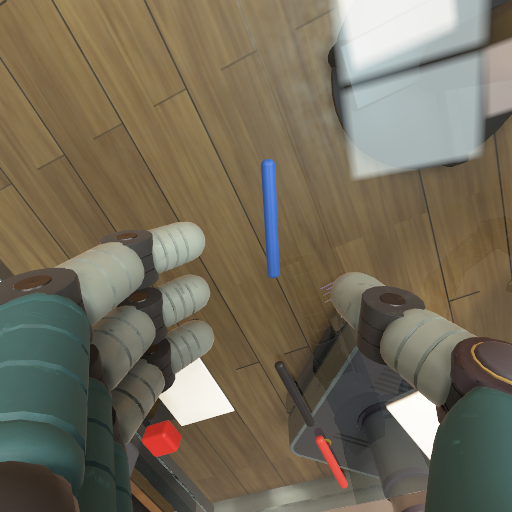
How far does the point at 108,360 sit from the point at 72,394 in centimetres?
6.6

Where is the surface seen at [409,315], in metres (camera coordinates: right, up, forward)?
(0.074, -0.029, 0.145)

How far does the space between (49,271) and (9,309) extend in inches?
1.13

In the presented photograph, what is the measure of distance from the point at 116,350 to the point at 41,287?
47mm

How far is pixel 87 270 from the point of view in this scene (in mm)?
123

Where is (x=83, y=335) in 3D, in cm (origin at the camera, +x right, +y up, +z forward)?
(-5.5, -2.5, 9.6)

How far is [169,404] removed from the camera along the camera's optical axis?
1.437 ft

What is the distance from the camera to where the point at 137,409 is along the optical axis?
155 millimetres

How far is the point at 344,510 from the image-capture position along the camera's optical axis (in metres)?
1.565

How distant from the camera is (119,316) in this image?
0.501 feet

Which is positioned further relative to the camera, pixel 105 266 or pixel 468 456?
pixel 105 266

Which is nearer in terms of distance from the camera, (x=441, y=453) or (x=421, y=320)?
(x=441, y=453)

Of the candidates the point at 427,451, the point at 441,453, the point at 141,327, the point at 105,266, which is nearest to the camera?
the point at 441,453

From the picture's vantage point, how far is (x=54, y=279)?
0.364 ft

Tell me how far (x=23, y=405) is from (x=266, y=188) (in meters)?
0.261

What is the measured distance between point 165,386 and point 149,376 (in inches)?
0.86

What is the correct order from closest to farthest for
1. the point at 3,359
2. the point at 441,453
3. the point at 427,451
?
1. the point at 3,359
2. the point at 441,453
3. the point at 427,451

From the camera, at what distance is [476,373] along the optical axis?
0.109m

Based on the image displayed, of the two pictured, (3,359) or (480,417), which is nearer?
(3,359)

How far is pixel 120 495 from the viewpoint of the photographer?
11.6cm

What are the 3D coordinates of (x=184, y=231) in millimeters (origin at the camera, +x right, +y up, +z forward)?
(-42, 14, 175)

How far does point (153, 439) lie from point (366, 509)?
5.718 feet

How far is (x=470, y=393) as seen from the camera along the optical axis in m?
0.104
